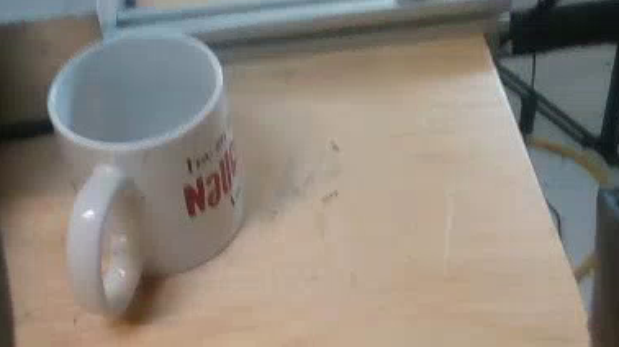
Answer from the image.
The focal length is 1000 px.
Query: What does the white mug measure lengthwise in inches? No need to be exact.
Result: 5
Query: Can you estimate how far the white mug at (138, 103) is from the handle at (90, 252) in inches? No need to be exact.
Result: 4
